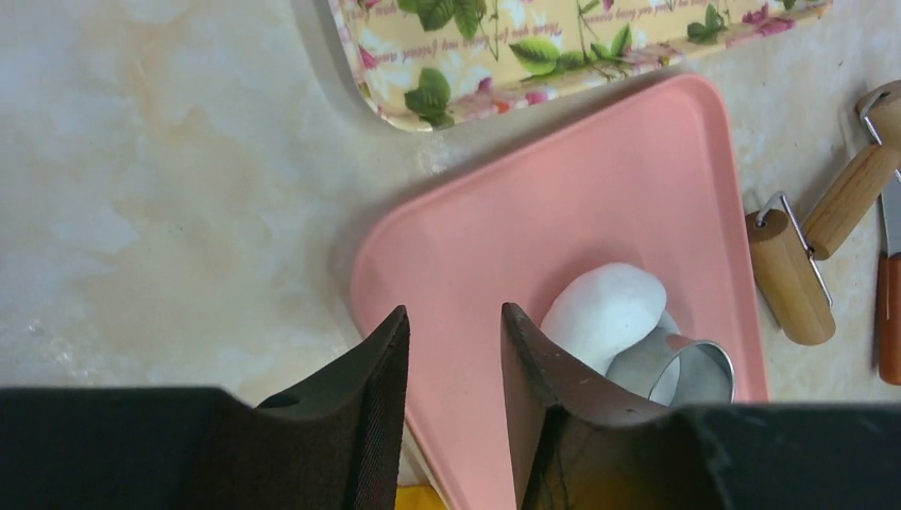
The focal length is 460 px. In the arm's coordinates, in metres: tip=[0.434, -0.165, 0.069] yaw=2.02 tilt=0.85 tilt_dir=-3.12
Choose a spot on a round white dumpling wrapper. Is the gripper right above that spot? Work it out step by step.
Round white dumpling wrapper: at (605, 312)
Spot straight below the gripper: (408, 288)
Error right in the image ~ 0.081 m
Error up in the image ~ -0.012 m
Image right, in the arm's axes = (cos(yaw), sin(yaw)) = (cos(2.02), sin(2.02)) = (-0.434, 0.901)
Image up, in the arm's axes = (-sin(yaw), cos(yaw)) = (-0.901, -0.434)
Move = error right * image right + error up * image up = 0.081 * (-0.434, 0.901) + (-0.012) * (-0.901, -0.434) = (-0.024, 0.078) m
New position = tip + move = (0.434, -0.165) + (-0.024, 0.078) = (0.410, -0.087) m
Distance to move = sqrt((-0.024)**2 + 0.078**2) = 0.082 m
Lined up (within 0.02 m)? 0.082 >= 0.02, so no
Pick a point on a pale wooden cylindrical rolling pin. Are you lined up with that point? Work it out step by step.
Pale wooden cylindrical rolling pin: at (783, 271)
Spot straight below the gripper: (408, 288)
Error right in the image ~ 0.231 m
Error up in the image ~ -0.005 m, after correcting for the viewing angle (in raw pixels, the point is above the landing spot)
Image right, in the arm's axes = (cos(yaw), sin(yaw)) = (cos(2.02), sin(2.02)) = (-0.434, 0.901)
Image up, in the arm's axes = (-sin(yaw), cos(yaw)) = (-0.901, -0.434)
Move = error right * image right + error up * image up = 0.231 * (-0.434, 0.901) + (-0.005) * (-0.901, -0.434) = (-0.096, 0.210) m
New position = tip + move = (0.434, -0.165) + (-0.096, 0.210) = (0.338, 0.045) m
Distance to move = sqrt((-0.096)**2 + 0.210**2) = 0.231 m
Lined up (within 0.02 m)? 0.231 >= 0.02, so no
